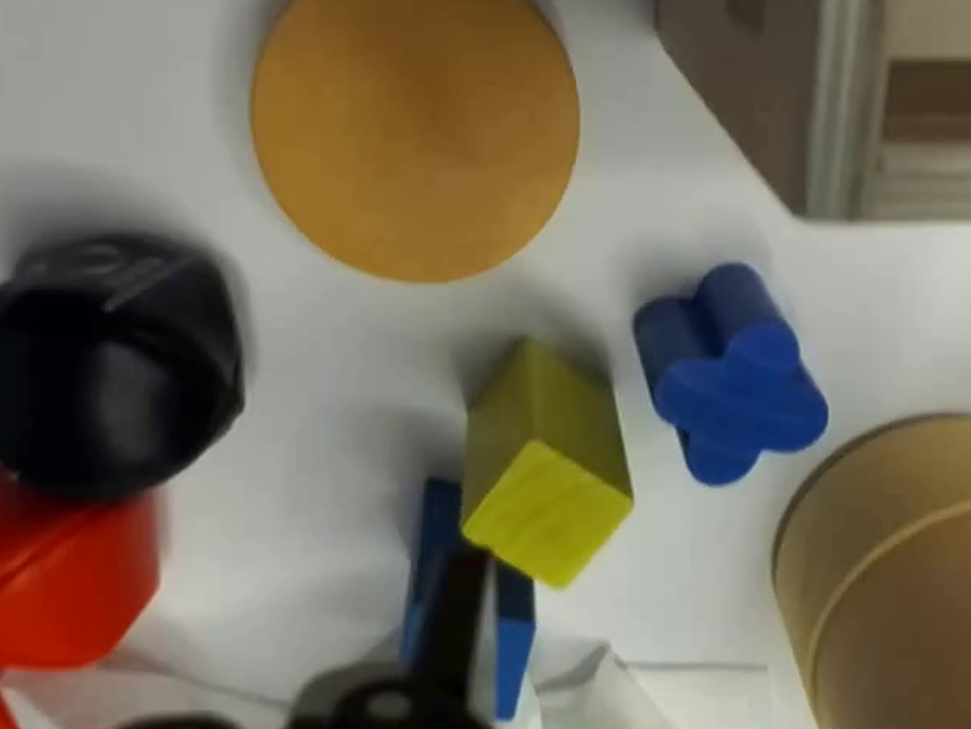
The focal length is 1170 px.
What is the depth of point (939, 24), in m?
0.14
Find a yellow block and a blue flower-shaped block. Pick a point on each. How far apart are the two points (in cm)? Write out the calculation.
Yellow block: pixel (549, 463), depth ≈ 24.8 cm
Blue flower-shaped block: pixel (733, 384), depth ≈ 26.7 cm
Offset in the image plane ≈ 4.5 cm
Depth offset = 26.7 - 24.8 = 1.9 cm
Straight-line distance = √(offset in the image plane² + depth offset²) = √(4.5² + 1.9²) = 4.9 cm
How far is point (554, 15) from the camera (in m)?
0.26
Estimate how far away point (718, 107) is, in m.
0.19
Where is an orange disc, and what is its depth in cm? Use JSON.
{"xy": [416, 116], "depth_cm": 25.0}
